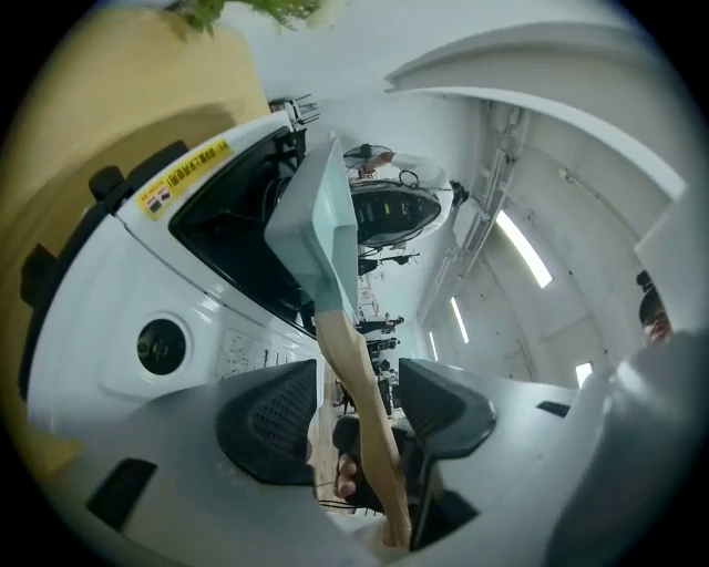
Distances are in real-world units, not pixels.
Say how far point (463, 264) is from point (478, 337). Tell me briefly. Approximately 2.12 metres.
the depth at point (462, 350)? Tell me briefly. Estimated at 4.72 metres.
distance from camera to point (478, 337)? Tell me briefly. It's about 3.90 metres away.
